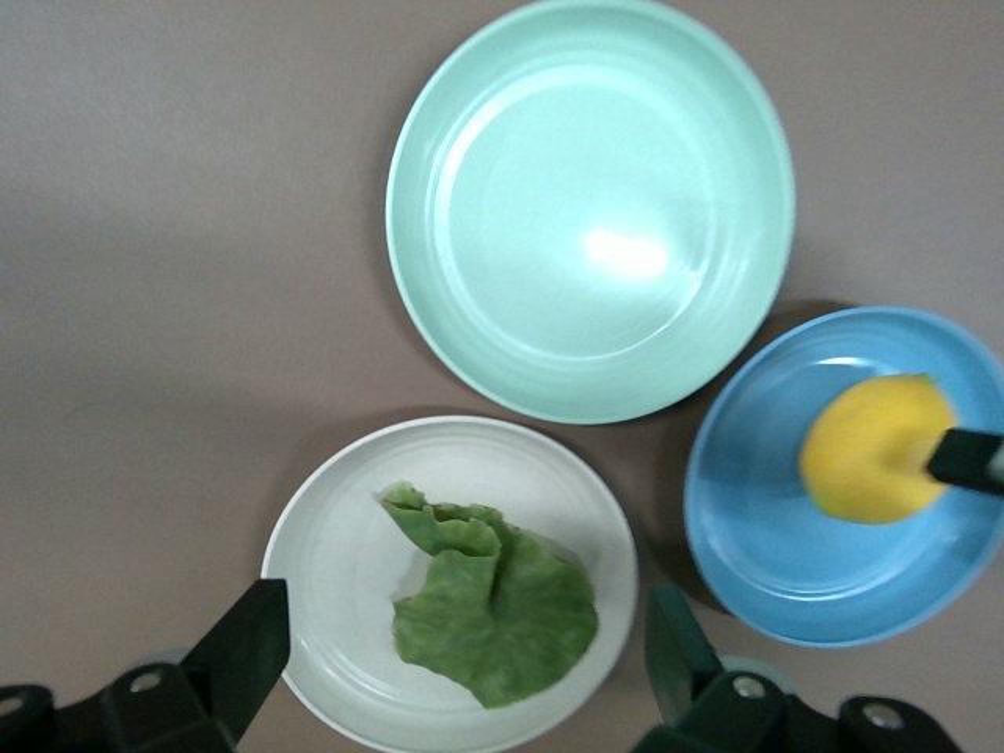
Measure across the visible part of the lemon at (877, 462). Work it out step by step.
Physical size ≈ 6.8 cm
Edge pixels: (877, 377), (877, 523)
Size in pixels = 523 - 377 = 146 px
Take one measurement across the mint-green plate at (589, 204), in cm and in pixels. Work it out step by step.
Physical size ≈ 19.8 cm
Edge pixels: (385, 212), (794, 212)
Size in pixels = 794 - 385 = 409 px
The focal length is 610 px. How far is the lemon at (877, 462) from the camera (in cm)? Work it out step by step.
Distance = focal length × physical size / size in pixels = 610 × 6.8 / 146 = 28.4 cm
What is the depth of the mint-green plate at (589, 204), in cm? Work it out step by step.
Distance = focal length × physical size / size in pixels = 610 × 19.8 / 409 = 29.5 cm
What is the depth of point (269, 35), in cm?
28.6
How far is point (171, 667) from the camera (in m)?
0.11
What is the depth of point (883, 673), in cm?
38.6
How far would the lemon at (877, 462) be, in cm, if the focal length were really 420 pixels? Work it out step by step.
Distance = focal length × physical size / size in pixels = 420 × 6.8 / 146 = 19.6 cm
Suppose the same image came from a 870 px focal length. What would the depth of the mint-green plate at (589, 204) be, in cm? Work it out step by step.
Distance = focal length × physical size / size in pixels = 870 × 19.8 / 409 = 42.1 cm
